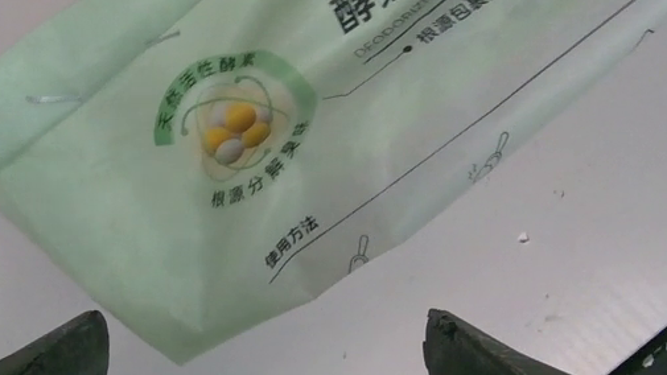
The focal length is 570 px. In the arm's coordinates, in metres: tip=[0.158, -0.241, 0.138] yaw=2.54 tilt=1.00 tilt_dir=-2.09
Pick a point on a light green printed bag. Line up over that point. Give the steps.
Light green printed bag: at (231, 127)
Spot straight below the gripper: (301, 324)
Offset right in the image: about -0.009 m
Offset up in the image: about 0.053 m
Image right, in the arm's axes = (cos(yaw), sin(yaw)) = (cos(2.54), sin(2.54)) = (-0.824, 0.566)
Image up, in the arm's axes = (-sin(yaw), cos(yaw)) = (-0.566, -0.824)
Move = offset right * image right + offset up * image up = -0.009 * (-0.824, 0.566) + 0.053 * (-0.566, -0.824) = (-0.023, -0.049) m
Goal = tip + move = (0.158, -0.241) + (-0.023, -0.049) = (0.135, -0.290) m
Length of the move = sqrt((-0.023)^2 + (-0.049)^2) = 0.054 m
Lined up already (within 0.02 m)? 0.054 >= 0.02, so no
